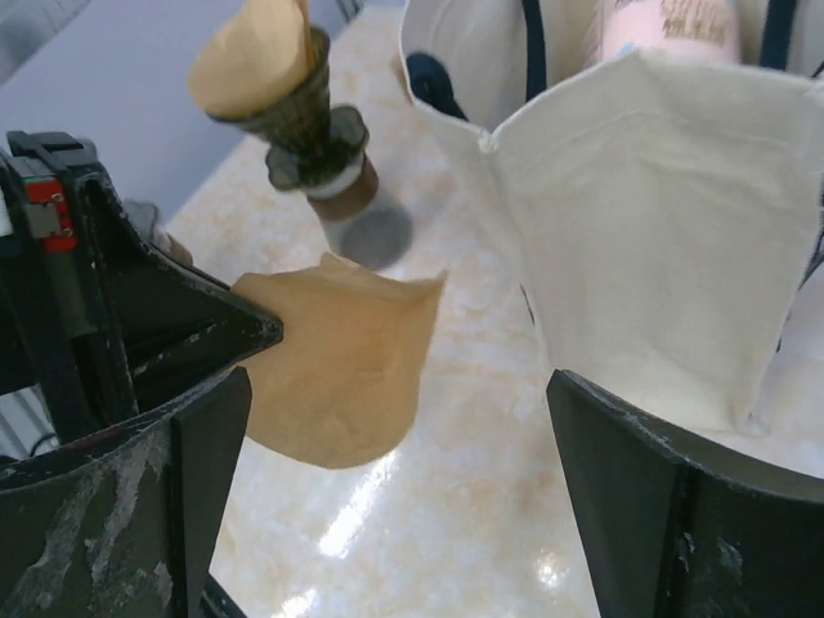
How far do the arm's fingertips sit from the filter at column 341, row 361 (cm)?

About 8.9 centimetres

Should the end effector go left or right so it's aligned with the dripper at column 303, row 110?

Left

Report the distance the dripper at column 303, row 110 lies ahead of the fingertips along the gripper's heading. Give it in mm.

About 259 millimetres

